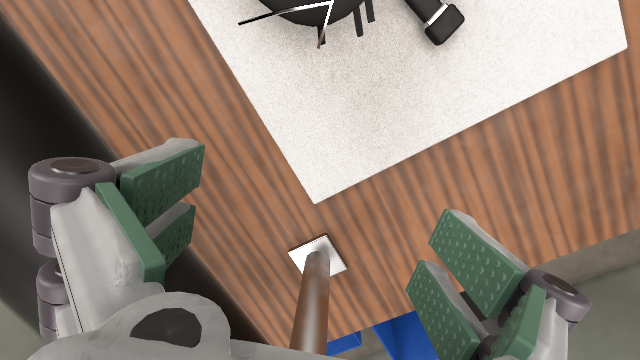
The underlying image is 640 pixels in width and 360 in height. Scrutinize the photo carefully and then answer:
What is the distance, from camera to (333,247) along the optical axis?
567mm

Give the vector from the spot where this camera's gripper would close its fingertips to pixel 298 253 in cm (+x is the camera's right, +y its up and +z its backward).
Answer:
(-4.5, -13.9, -45.0)

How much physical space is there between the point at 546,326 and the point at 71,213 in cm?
10.9

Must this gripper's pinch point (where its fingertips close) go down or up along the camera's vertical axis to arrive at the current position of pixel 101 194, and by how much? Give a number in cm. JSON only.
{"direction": "up", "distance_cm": 1.8}

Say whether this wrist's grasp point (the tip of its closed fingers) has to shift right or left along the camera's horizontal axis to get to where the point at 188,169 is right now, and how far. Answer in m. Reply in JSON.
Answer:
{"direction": "left", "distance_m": 0.049}

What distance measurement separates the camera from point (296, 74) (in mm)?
460

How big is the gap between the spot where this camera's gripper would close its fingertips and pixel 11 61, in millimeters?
183

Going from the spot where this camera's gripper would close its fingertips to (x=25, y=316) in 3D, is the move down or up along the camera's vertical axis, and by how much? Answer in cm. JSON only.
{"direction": "down", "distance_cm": 5.0}

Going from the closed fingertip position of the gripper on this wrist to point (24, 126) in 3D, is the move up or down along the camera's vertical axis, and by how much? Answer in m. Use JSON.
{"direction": "up", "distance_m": 0.049}

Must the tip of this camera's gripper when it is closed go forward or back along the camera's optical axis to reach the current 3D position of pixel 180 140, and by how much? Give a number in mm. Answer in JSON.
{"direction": "back", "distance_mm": 23}

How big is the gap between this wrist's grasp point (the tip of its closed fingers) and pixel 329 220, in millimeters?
438

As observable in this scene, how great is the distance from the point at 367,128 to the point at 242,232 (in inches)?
13.68

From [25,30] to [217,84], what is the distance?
1.160 feet

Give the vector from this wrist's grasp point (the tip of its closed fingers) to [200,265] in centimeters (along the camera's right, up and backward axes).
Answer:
(-8.6, -4.2, -6.7)

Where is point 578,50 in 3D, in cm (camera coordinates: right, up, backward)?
(41.5, 20.8, -42.3)

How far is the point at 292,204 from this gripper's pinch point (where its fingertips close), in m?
0.430

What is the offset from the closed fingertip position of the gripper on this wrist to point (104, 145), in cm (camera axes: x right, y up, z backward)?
(-13.8, 4.4, -4.4)

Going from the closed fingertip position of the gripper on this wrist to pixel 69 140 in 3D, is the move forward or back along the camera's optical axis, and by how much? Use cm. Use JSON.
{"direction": "forward", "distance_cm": 2.1}

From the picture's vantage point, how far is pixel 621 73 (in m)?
0.438

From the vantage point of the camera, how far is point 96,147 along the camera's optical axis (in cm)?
16.2
